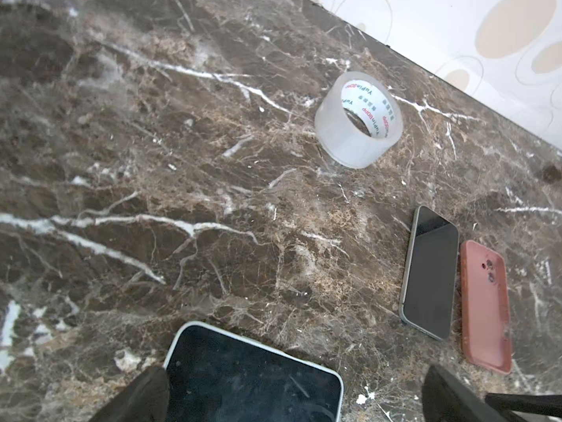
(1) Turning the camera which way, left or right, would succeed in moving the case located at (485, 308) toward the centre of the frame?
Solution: right
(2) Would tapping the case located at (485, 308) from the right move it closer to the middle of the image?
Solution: yes
